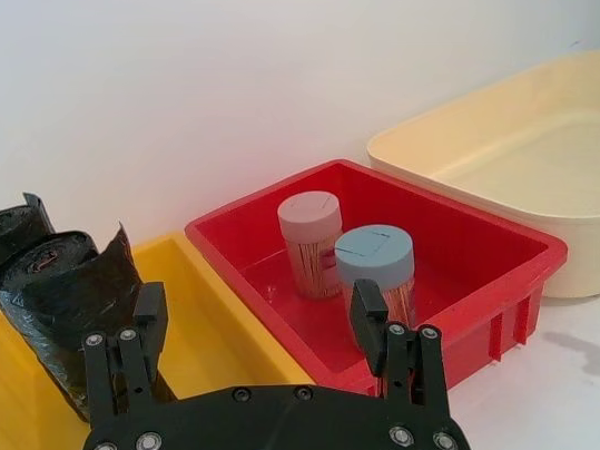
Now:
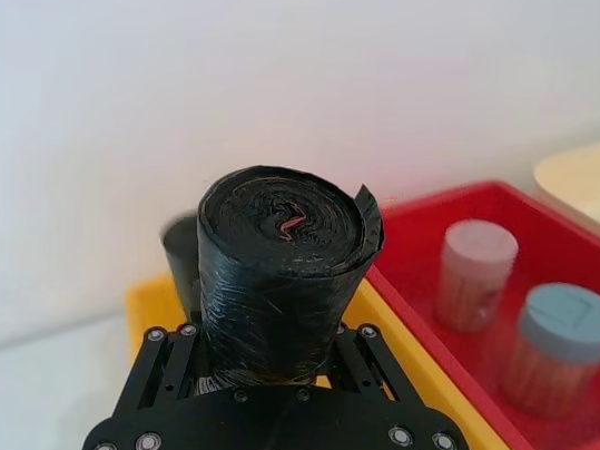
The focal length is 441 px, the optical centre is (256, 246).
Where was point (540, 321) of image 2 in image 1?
[345, 258]
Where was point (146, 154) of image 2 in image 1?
hidden
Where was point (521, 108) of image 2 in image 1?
[369, 101]
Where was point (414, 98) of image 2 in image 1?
[260, 106]
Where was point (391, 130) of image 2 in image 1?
[247, 139]
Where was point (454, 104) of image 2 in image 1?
[302, 106]
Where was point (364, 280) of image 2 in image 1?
[206, 262]
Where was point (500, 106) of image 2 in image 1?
[347, 102]
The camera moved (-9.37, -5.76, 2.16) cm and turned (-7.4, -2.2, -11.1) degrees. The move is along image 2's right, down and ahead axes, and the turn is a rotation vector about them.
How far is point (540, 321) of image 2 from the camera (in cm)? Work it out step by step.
In image 1: (345, 258)
Lens distortion: small
With the camera's turn undone = (345, 258) rotated by (7.4, 2.2, 11.1) degrees = (364, 220)
Disparity in x = 364 - 540 = -176 px
Pixels from centre = 364 - 256 = 108 px
Depth = (focal length * move right - pixels from centre * move ahead) / disparity = (441 * (-9.37) - 108 * 2.16) / (-176) = (-4132.17 - 233.28) / (-176) = -4365.45 / (-176) = 24.8 cm
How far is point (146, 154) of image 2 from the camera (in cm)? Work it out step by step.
In image 1: hidden, so can't triangulate
Depth by eye ~ 34.2 cm
